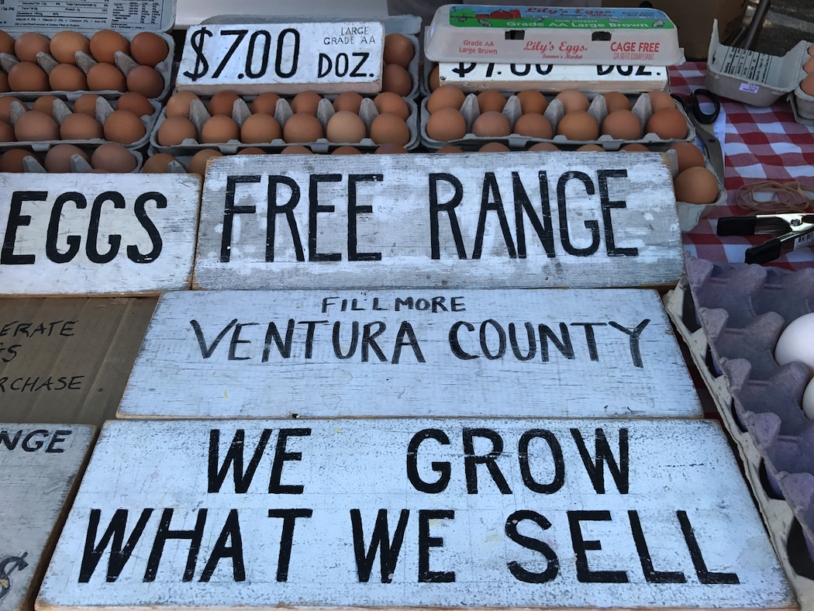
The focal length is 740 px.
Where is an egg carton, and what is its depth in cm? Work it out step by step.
Position in the image: (281, 118)
Edges: (150, 135), (416, 123)
Apparent span = sqrt((416 - 150)^2 + (135 - 123)^2) = 266 px
True span: about 28.9 cm
Depth = focal length * true span / apparent span = 740 * 28.9 / 266 = 80.4 cm
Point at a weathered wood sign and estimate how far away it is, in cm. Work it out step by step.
Position in the image: (412, 354)
Edges: (139, 354), (681, 354)
Apparent span = 681 - 139 = 542 px
True span: about 43.4 cm
Depth = focal length * true span / apparent span = 740 * 43.4 / 542 = 59.3 cm
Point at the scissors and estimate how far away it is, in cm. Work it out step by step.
Position in the image: (705, 125)
Edges: (693, 91), (722, 179)
Apparent span = sqrt((722 - 693)^2 + (179 - 91)^2) = 93 px
True span: about 10.7 cm
Depth = focal length * true span / apparent span = 740 * 10.7 / 93 = 85.1 cm
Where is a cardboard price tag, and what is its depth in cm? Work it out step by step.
Position in the image: (282, 57)
Edges: (181, 60), (381, 53)
Apparent span = sqrt((381 - 181)^2 + (60 - 53)^2) = 200 px
True span: about 22.7 cm
Depth = focal length * true span / apparent span = 740 * 22.7 / 200 = 84.0 cm
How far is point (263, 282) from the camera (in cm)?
64.5
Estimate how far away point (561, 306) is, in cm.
62.1
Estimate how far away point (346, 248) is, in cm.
65.5
